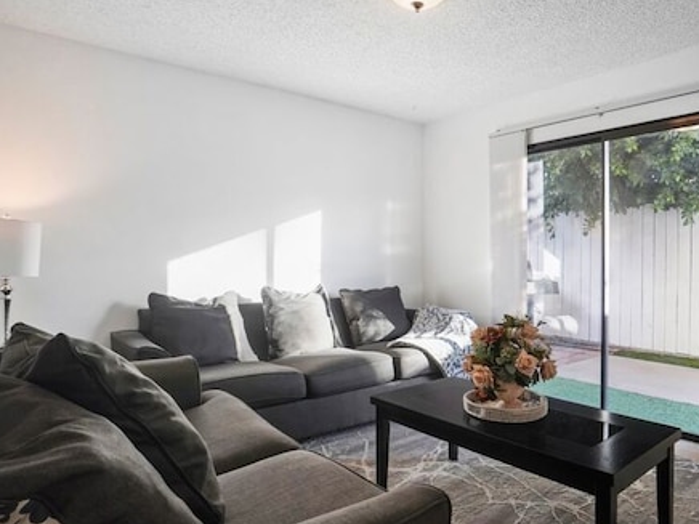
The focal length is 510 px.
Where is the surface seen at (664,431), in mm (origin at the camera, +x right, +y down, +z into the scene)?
(1222, 659, 1858)

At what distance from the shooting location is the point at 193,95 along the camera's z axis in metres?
3.81

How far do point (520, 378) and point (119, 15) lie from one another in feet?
9.43

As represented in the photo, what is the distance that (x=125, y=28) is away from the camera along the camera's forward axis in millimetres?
3167

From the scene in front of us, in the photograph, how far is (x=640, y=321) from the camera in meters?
3.44

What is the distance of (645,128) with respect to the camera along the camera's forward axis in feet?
10.7

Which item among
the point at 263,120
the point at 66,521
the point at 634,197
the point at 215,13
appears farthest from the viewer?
the point at 263,120

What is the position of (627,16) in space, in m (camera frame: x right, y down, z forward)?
(1.55, -1.37, 2.66)

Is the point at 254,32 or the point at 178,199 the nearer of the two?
the point at 254,32

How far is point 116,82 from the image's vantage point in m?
3.53

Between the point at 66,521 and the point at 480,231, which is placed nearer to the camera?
the point at 66,521

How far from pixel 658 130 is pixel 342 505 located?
315 cm

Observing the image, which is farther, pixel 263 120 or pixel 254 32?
pixel 263 120

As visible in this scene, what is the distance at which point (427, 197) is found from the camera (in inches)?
200

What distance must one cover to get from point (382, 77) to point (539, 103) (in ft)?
4.26

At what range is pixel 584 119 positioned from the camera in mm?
3630

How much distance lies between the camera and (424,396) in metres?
2.45

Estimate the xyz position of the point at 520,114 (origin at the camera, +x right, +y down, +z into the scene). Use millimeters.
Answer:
(1440, -1238, 4120)

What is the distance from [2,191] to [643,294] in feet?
13.5

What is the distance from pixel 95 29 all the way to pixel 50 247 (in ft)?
4.36

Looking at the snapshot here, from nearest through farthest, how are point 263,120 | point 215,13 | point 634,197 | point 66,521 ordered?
1. point 66,521
2. point 215,13
3. point 634,197
4. point 263,120

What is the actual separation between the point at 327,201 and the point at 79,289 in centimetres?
195

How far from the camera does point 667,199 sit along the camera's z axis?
3246 mm
